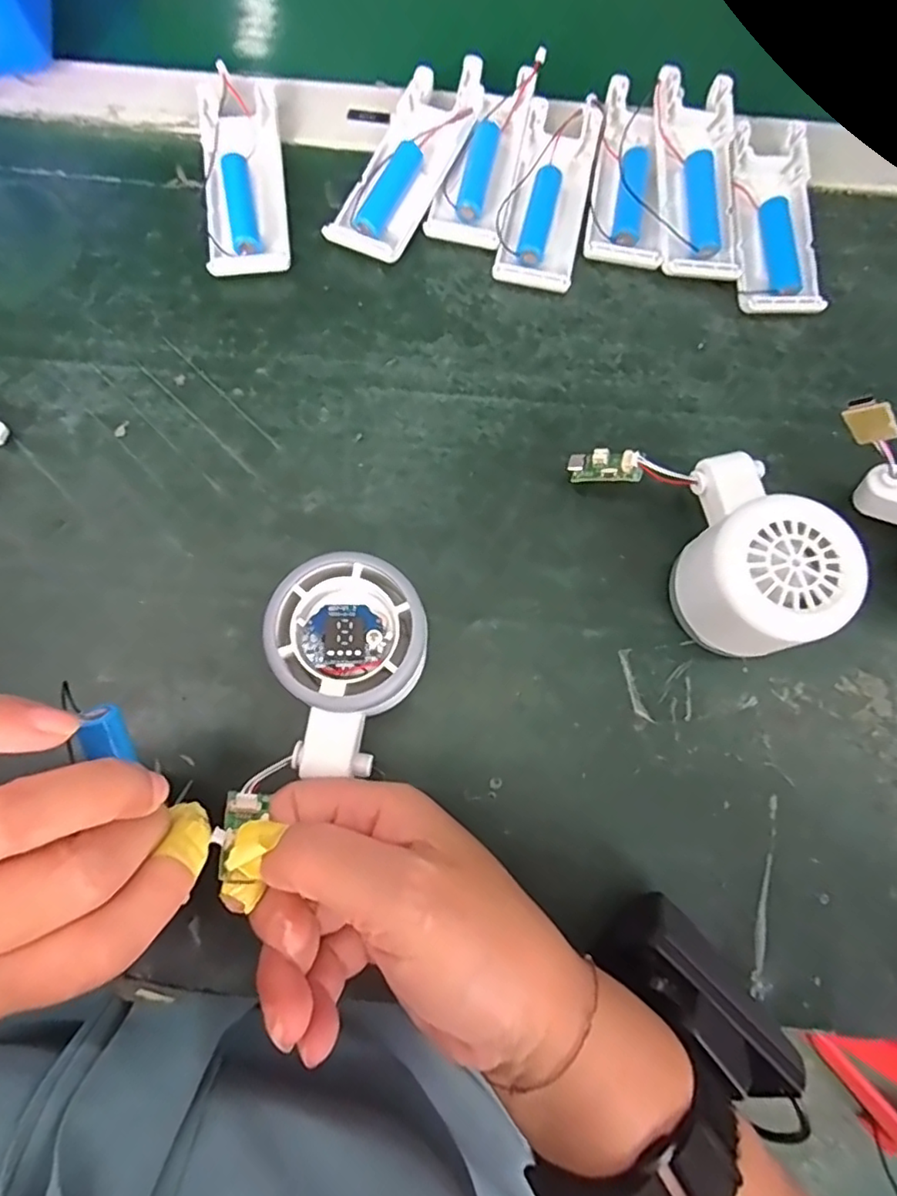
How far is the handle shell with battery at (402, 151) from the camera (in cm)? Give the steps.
Edge pixels: (471, 54), (356, 252)
True size: about 11.8 cm
Size in the image = sqrt((471 - 356)^2 + (252 - 54)^2) = 229 px
Focal length: about 610 px
Distance from the camera = focal length * true size / size in the image = 610 * 11.8 / 229 = 31.4 cm
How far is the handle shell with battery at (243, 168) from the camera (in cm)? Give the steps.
Edge pixels: (222, 61), (234, 276)
True size: about 10.9 cm
Size in the image = sqrt((234 - 222)^2 + (276 - 61)^2) = 215 px
Distance from the camera = focal length * true size / size in the image = 610 * 10.9 / 215 = 30.9 cm
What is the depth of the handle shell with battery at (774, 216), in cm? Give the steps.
Edge pixels: (788, 122), (796, 314)
True size: about 10.0 cm
Size in the image = sqrt((796 - 788)^2 + (314 - 122)^2) = 192 px
Distance from the camera = focal length * true size / size in the image = 610 * 10.0 / 192 = 31.8 cm
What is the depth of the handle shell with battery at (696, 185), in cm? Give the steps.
Edge pixels: (675, 66), (682, 277)
True size: about 10.7 cm
Size in the image = sqrt((682 - 675)^2 + (277 - 66)^2) = 211 px
Distance from the camera = focal length * true size / size in the image = 610 * 10.7 / 211 = 30.9 cm
